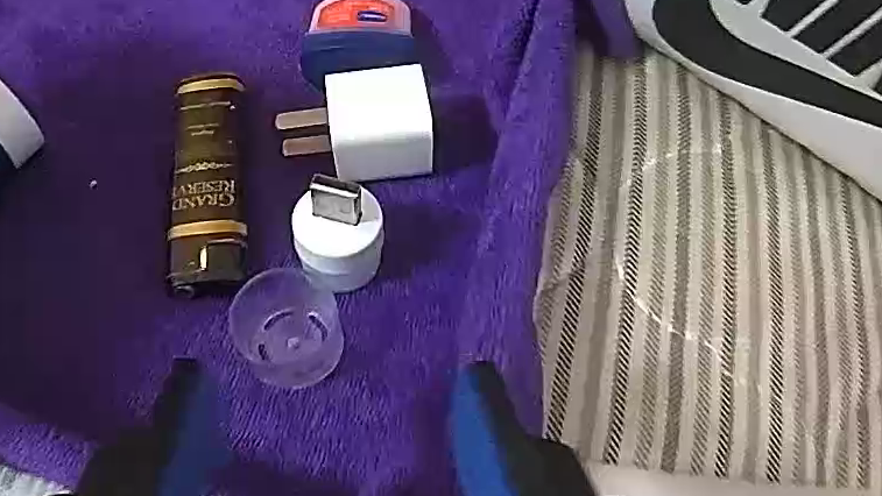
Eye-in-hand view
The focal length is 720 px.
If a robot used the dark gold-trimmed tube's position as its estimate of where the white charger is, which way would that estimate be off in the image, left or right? left
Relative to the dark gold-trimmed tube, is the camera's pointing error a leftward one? no
